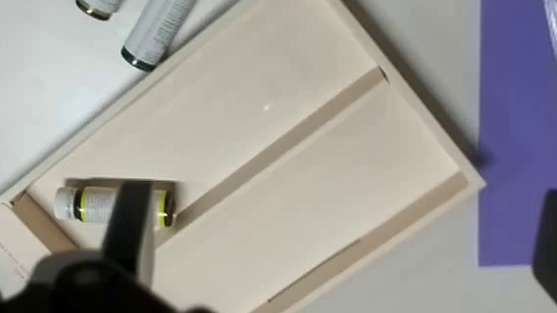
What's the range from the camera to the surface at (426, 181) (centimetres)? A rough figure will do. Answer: Approximately 48 cm.
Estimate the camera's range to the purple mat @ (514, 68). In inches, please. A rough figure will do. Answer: Somewhere near 18 in.
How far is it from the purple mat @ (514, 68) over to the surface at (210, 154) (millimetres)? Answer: It's about 197 mm.
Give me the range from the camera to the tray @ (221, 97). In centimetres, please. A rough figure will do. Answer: The camera is 46 cm from the tray @ (221, 97).
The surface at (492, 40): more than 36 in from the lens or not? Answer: No
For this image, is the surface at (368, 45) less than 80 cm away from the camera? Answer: Yes
